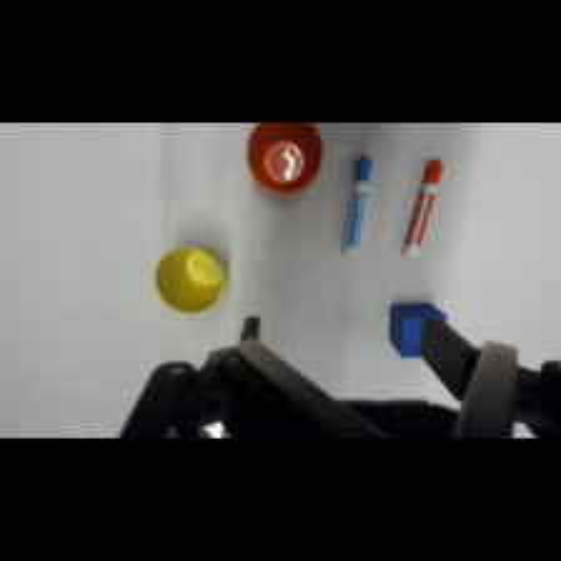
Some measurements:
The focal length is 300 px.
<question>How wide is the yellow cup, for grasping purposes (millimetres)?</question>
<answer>It measures about 93 mm.</answer>
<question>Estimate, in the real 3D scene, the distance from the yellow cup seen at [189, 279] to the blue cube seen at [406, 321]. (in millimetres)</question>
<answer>Approximately 293 mm.</answer>
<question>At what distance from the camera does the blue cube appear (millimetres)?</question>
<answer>I'd estimate 382 mm.</answer>
